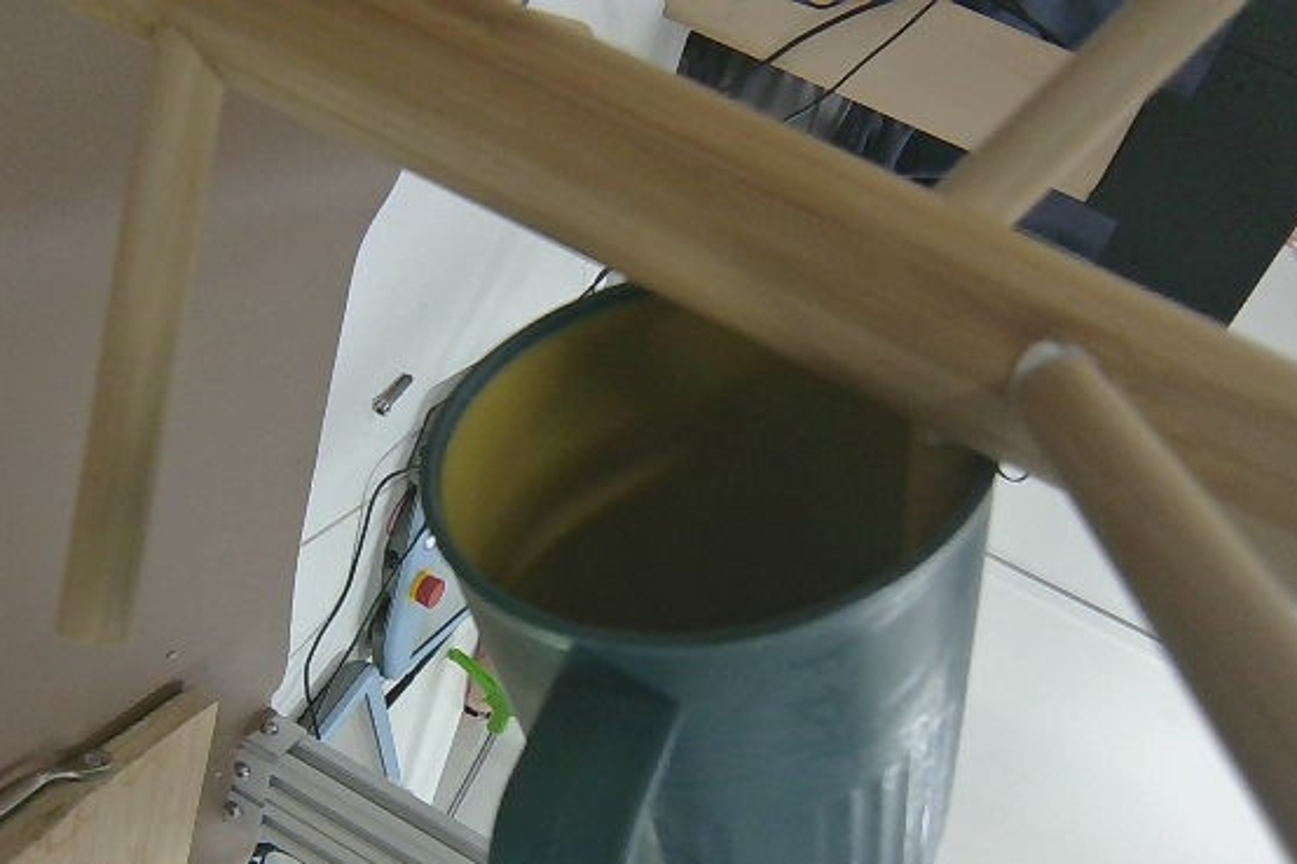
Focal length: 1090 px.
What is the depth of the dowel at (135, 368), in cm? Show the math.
Actual size: about 7.8 cm
Endpoints: (87, 639), (192, 49)
Size in pixels = sqrt((192 - 87)^2 + (639 - 49)^2) = 599 px
Distance from the camera = focal length * actual size / size in pixels = 1090 * 7.8 / 599 = 14.2 cm
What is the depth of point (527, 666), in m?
0.13
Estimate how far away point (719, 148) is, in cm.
12.9
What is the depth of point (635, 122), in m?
0.13
